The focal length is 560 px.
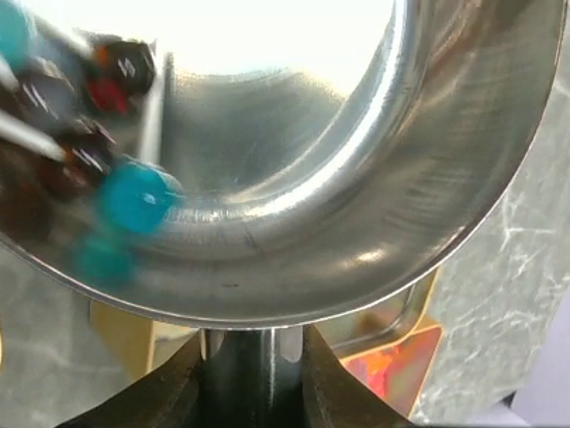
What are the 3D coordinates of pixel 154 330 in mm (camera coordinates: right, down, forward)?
(-51, 45, 210)

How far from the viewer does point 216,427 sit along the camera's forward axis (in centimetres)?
9.9

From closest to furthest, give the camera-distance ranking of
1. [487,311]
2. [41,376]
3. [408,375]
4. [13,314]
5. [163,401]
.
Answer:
[163,401], [13,314], [41,376], [408,375], [487,311]

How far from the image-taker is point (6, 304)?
0.227 meters

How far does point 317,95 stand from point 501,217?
0.408 m

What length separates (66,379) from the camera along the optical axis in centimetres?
26.1

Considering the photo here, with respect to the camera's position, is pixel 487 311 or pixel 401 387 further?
pixel 487 311

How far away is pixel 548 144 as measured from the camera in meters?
0.475

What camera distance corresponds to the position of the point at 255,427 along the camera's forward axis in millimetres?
97

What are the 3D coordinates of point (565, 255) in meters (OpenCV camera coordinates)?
(0.314, 0.047, 0.618)

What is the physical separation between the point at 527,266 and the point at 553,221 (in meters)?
0.052

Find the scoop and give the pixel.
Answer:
[407, 185]

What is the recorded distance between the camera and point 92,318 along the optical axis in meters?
0.255

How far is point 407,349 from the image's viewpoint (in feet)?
1.133

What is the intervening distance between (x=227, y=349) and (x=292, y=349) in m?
0.012

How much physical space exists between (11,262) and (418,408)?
1.461 ft

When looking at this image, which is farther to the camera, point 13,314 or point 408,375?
point 408,375

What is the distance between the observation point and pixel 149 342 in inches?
8.41
